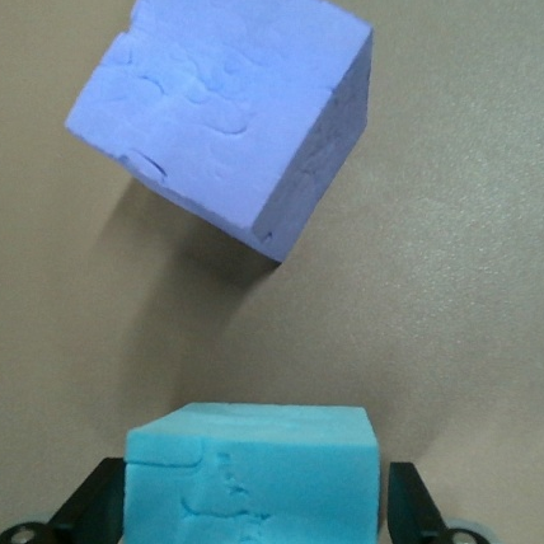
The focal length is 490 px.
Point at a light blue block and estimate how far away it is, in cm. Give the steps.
Pixel: (253, 500)
Edge pixels: (126, 503), (376, 503)
Size in pixels = 376 − 126 = 250 px
True size ≈ 6.0 cm
Depth = focal length × true size / size in pixels = 490 × 6.0 / 250 = 11.8 cm
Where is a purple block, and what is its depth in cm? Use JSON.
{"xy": [228, 99], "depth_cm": 12.3}
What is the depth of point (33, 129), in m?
0.192
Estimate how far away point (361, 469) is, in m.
0.113
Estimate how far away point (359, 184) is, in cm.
17.6
